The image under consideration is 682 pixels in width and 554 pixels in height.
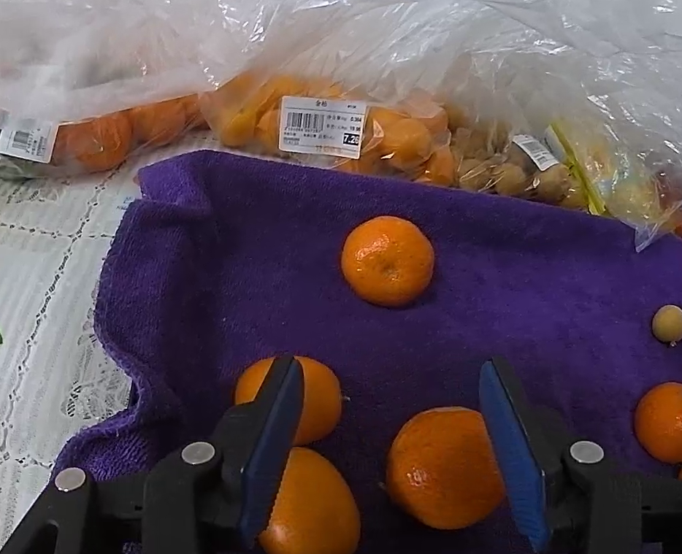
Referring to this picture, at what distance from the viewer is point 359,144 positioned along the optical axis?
10.79 inches

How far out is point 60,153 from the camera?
212 mm

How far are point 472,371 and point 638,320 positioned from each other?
13.7 cm

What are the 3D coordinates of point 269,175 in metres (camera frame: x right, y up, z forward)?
(-0.036, 0.049, 0.215)

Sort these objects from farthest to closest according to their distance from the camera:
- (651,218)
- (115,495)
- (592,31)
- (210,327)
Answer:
(651,218), (210,327), (592,31), (115,495)

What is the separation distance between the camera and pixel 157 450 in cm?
11.3

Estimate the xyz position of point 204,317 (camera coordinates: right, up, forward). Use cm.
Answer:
(-5.6, -1.7, 17.8)

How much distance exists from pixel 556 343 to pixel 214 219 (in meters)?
0.18

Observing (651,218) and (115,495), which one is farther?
(651,218)

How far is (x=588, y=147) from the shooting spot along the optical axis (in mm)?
263

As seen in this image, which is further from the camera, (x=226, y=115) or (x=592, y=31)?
(x=226, y=115)

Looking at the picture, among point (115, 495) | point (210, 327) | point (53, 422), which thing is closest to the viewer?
point (115, 495)

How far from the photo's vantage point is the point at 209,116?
0.898 ft

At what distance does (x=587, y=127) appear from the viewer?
0.814ft

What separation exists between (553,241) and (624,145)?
0.08 metres

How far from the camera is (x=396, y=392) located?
179mm

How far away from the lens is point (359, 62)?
0.778 ft

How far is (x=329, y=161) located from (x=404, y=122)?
5.4 centimetres

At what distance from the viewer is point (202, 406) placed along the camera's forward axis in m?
0.15

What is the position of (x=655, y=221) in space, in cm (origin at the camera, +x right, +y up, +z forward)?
(19.9, 3.3, 23.3)

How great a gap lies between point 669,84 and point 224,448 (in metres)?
0.24

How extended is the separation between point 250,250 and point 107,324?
9.5 cm

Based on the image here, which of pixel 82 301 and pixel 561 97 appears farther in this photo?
pixel 561 97
